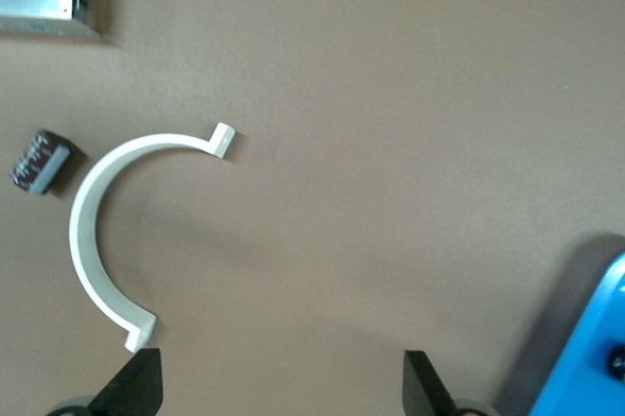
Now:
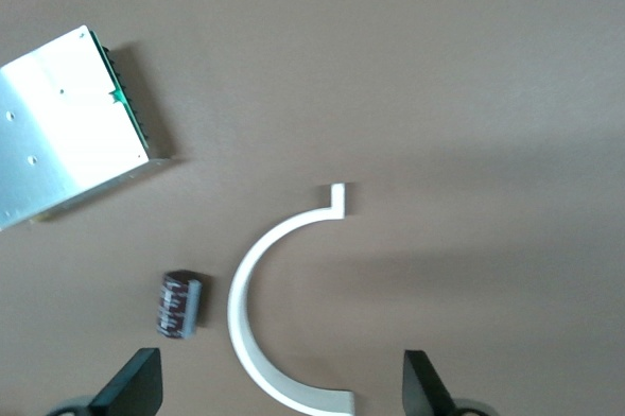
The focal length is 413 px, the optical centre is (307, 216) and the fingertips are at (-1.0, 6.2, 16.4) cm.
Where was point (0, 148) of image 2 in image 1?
out of view
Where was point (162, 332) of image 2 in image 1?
[13, 178]
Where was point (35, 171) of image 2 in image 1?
out of view
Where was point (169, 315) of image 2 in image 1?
[26, 165]
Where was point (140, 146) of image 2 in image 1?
[70, 3]
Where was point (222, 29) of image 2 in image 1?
out of view
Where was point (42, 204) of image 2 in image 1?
out of view
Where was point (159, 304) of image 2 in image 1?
[23, 152]
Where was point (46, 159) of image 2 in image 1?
out of view
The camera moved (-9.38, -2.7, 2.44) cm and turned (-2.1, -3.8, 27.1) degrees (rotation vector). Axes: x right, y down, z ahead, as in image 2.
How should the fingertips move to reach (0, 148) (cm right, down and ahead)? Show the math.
In image 1: out of view, so can't triangulate
Estimated depth ≈ 29.1 cm
Right of the camera ≈ -22.0 cm
Down from the camera ≈ -4.9 cm
From the fingertips = (right, down, depth) − fingertips = (-22.0, -4.9, 29.1) − (-1.0, 6.2, 16.4) = (-21.0, -11.1, 12.7) cm
Between the fingers? no
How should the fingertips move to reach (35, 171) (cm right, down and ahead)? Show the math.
In image 1: out of view, so can't triangulate
Estimated depth ≈ 29.2 cm
Right of the camera ≈ -19.5 cm
Down from the camera ≈ -3.3 cm
From the fingertips = (right, down, depth) − fingertips = (-19.5, -3.3, 29.2) − (-1.0, 6.2, 16.4) = (-18.5, -9.5, 12.8) cm
Between the fingers? no
